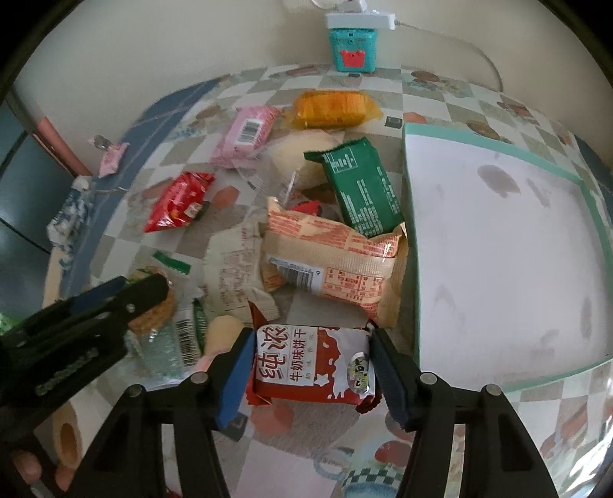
Between the surface at x=267, y=286 and the surface at x=370, y=156, how far is it? Report lengths in inches.
4.7 inches.
In this picture, how far from the camera is the surface at x=495, y=168? Report lengths in inches.
7.1 inches.
Distance from camera to the surface at x=198, y=376: does it exceed 7 inches? True or false?
False.
How far is the surface at x=267, y=286 from where the picture was taken? Report lengths in inches.
6.4 inches.
